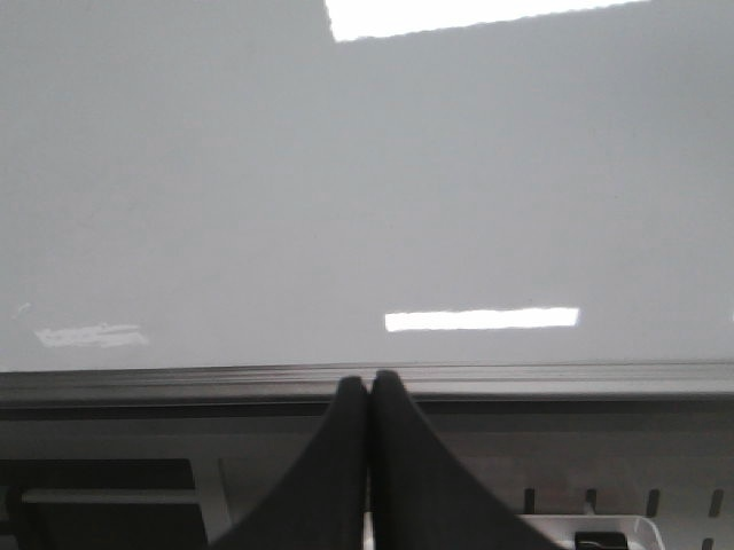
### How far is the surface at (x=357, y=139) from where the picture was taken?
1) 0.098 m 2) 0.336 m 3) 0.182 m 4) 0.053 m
2) 0.336 m

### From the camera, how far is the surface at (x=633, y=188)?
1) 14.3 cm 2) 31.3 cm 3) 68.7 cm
2) 31.3 cm

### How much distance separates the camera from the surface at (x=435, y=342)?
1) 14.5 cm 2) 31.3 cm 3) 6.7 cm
2) 31.3 cm

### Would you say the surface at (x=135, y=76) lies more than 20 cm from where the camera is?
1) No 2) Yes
2) Yes

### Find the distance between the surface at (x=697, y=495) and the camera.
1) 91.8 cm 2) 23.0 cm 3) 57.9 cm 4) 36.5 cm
4) 36.5 cm

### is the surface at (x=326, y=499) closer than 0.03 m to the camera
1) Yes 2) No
2) No

